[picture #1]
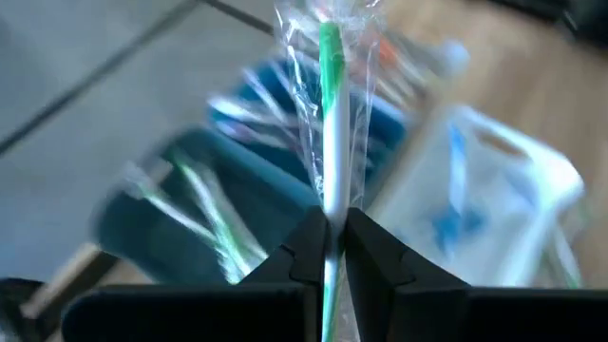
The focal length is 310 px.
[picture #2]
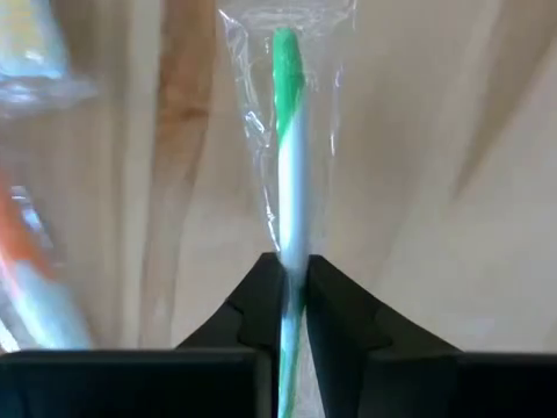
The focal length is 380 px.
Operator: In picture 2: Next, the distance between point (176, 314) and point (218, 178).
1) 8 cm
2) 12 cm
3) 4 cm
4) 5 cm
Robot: 4) 5 cm
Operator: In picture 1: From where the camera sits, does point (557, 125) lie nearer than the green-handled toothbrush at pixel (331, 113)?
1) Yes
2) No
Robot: 2) No
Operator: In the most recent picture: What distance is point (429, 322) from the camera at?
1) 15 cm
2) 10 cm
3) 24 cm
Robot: 1) 15 cm
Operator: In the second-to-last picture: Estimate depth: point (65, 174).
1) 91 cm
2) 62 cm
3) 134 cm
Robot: 3) 134 cm
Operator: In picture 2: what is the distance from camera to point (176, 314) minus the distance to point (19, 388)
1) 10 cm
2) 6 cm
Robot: 1) 10 cm
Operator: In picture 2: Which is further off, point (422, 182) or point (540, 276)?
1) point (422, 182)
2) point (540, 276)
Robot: 2) point (540, 276)
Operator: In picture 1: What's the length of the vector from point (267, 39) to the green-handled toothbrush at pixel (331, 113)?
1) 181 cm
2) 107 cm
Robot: 1) 181 cm
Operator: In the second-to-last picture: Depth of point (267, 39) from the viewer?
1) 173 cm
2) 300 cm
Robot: 1) 173 cm
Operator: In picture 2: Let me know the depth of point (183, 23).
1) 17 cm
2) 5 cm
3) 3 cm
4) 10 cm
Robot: 4) 10 cm
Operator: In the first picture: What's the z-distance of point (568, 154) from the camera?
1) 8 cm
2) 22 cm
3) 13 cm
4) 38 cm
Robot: 4) 38 cm
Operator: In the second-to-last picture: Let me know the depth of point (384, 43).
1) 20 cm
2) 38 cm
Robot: 2) 38 cm
